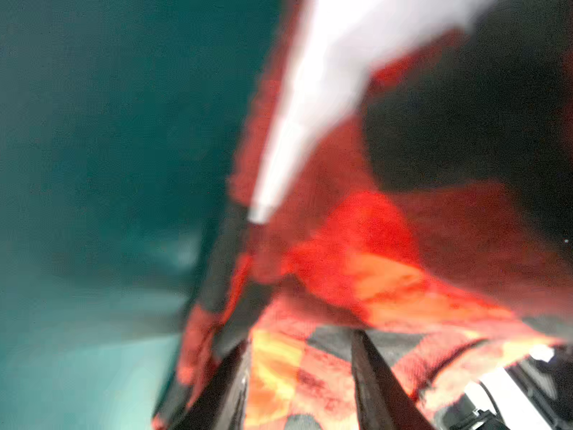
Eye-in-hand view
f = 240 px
For the spot at pixel x=401, y=410 and the spot at pixel x=334, y=320, which is farther from the camera?
=> The spot at pixel x=334, y=320
Can you tell me which is farther away, the spot at pixel x=212, y=379 or the spot at pixel x=205, y=371?
=> The spot at pixel x=205, y=371
How far into the scene is the spot at pixel x=364, y=355, counting from the camera?
=> 8.0 centimeters
Is the spot at pixel x=222, y=334 less than 6.3 centimeters out from the lens?
=> No
How far does the camera sit from the spot at pixel x=164, y=374?
=> 10.3 centimeters
How much is the distance from the spot at pixel x=334, y=320 to the spot at pixel x=212, y=379?
=> 4.9 centimeters
